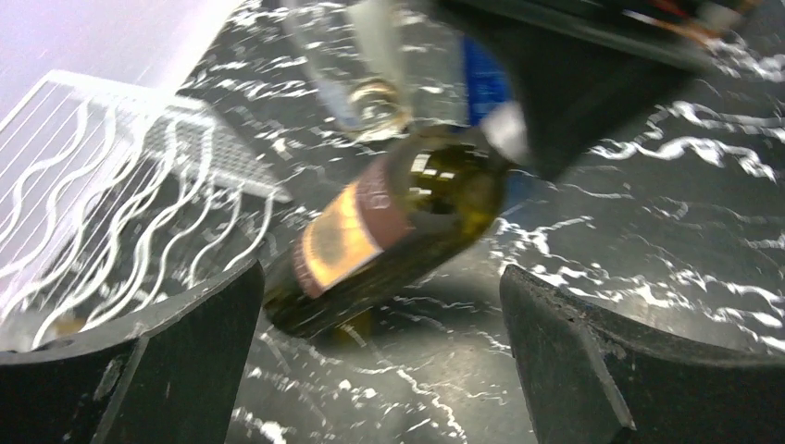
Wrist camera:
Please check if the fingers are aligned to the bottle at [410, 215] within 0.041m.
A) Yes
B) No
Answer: A
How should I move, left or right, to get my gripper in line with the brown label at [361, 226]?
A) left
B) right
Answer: A
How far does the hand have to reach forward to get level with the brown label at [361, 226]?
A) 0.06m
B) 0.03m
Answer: A
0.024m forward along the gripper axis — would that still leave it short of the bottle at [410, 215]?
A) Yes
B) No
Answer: A
